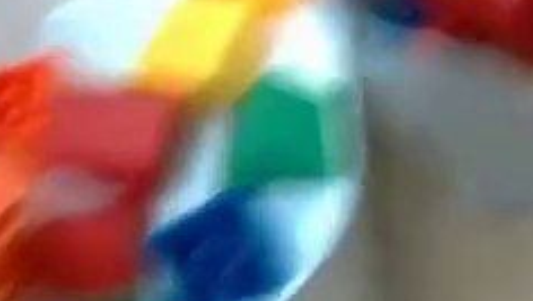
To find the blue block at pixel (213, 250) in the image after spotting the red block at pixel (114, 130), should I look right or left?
right
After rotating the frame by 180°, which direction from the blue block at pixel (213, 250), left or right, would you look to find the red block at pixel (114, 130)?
right
